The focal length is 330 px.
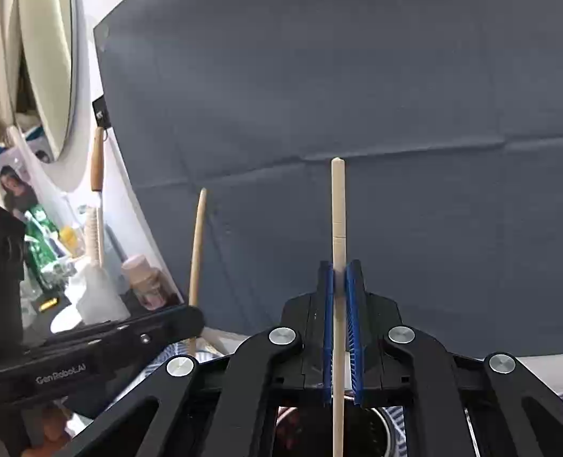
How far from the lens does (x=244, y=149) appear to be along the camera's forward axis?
0.387 metres

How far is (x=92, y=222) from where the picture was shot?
0.519m

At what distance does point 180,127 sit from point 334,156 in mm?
229

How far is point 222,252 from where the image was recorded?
0.505 metres

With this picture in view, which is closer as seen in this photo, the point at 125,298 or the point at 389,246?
the point at 389,246

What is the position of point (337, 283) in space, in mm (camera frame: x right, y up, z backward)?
(21, -22, -125)

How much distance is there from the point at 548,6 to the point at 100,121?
0.691 meters

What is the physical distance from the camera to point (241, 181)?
1.355 feet

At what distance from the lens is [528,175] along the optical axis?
0.238m

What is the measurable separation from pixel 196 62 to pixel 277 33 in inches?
4.86

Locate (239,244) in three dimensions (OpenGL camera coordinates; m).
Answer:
(-0.061, -0.023, -0.474)

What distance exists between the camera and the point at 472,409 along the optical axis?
6.4 cm

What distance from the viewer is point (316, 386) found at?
71 mm

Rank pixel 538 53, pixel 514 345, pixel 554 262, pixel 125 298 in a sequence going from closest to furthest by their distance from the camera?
pixel 538 53, pixel 554 262, pixel 514 345, pixel 125 298

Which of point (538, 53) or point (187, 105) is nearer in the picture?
point (538, 53)

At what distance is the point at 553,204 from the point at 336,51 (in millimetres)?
263

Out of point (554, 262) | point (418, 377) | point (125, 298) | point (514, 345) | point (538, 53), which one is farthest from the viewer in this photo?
point (125, 298)

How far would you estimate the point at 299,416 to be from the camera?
255 millimetres

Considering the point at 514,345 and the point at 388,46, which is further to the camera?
the point at 514,345

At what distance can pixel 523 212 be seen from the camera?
25.6cm

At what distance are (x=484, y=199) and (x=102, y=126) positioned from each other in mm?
626

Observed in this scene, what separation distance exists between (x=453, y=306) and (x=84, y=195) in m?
0.793

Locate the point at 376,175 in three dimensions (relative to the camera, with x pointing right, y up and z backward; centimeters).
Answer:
(9.5, 5.3, -31.9)
